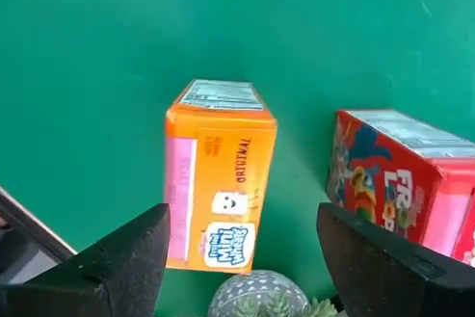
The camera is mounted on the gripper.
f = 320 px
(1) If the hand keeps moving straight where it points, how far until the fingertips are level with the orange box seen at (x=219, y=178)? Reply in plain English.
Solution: 0.022 meters ahead.
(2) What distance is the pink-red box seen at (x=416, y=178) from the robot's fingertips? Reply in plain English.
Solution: Distance is 0.084 meters.
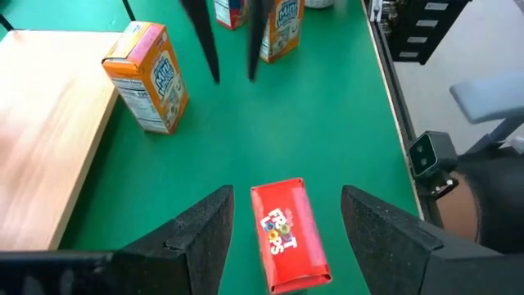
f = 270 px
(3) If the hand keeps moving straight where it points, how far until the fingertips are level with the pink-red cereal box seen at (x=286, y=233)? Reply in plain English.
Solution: 0.052 meters ahead.
